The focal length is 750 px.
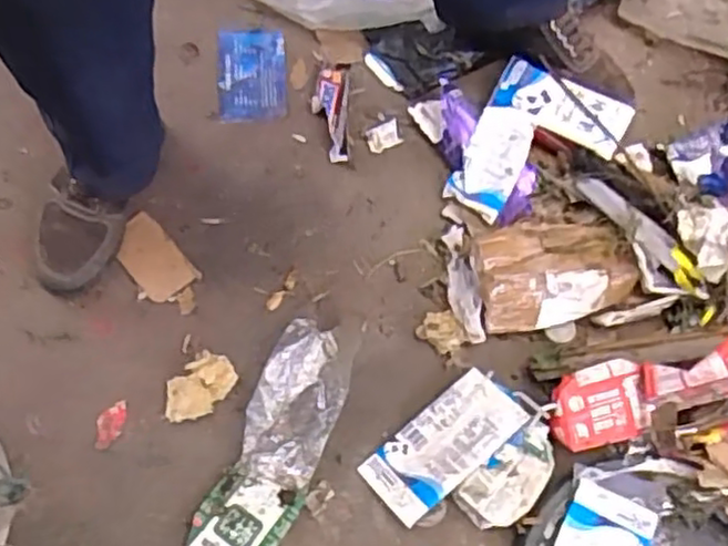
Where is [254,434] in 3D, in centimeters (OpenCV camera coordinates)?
(-11.5, 16.9, 77.5)

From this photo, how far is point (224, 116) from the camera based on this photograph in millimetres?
959

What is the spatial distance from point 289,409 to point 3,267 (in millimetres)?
365

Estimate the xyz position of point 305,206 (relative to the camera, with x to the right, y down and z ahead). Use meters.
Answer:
(-0.073, -0.082, 0.919)

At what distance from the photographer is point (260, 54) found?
0.996m

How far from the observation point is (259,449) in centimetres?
76.8

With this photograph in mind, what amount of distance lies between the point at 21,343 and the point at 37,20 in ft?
1.279

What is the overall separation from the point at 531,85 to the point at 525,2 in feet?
0.337

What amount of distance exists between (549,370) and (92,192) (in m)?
0.528

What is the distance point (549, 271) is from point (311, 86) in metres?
0.387

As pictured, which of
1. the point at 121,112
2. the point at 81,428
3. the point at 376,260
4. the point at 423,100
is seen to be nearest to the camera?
the point at 121,112

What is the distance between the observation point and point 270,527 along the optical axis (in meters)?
0.729

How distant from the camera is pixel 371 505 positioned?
0.767 meters

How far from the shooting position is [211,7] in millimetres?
1029

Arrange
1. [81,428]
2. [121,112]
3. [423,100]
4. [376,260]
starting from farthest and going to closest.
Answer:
1. [423,100]
2. [376,260]
3. [81,428]
4. [121,112]

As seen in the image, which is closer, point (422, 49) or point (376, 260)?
point (376, 260)

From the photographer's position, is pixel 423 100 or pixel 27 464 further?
pixel 423 100

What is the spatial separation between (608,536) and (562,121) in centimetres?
49.0

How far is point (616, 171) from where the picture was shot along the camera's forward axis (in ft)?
3.071

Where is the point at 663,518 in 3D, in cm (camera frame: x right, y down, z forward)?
(29.9, 24.7, 77.5)

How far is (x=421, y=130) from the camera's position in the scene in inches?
38.26

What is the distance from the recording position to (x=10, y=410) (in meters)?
0.753

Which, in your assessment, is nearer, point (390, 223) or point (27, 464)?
point (27, 464)
